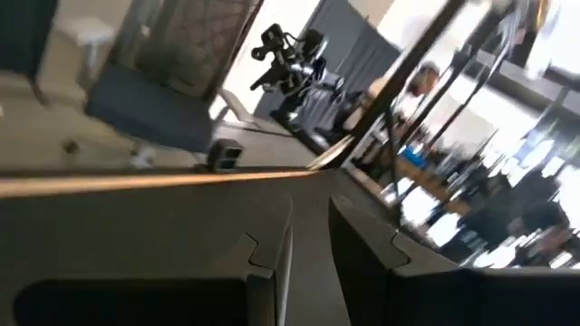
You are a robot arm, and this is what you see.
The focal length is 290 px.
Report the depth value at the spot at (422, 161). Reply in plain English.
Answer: The spot at (422, 161) sits 226.9 cm from the camera.
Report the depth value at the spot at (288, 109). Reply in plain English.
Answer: The spot at (288, 109) sits 96.7 cm from the camera.
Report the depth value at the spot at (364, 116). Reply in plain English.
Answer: The spot at (364, 116) sits 81.6 cm from the camera.
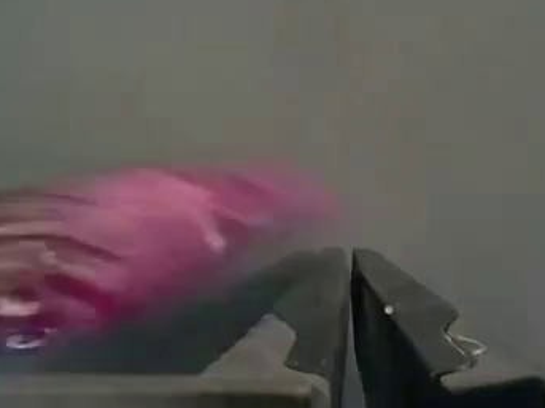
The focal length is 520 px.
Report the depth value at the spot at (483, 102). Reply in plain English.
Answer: The spot at (483, 102) sits 12.8 cm from the camera.
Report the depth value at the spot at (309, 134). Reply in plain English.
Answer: The spot at (309, 134) sits 11.8 cm from the camera.
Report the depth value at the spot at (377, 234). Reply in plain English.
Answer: The spot at (377, 234) sits 11.9 cm from the camera.
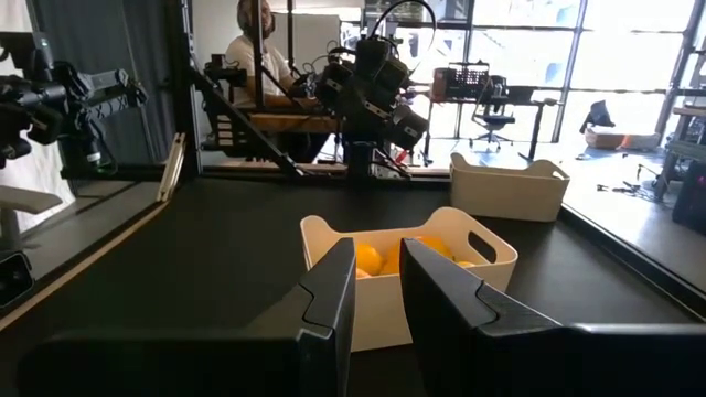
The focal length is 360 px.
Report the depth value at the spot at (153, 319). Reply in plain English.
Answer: The spot at (153, 319) sits 35.9 cm from the camera.
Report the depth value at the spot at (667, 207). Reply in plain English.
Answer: The spot at (667, 207) sits 318.4 cm from the camera.
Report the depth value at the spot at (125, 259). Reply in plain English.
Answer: The spot at (125, 259) sits 46.9 cm from the camera.
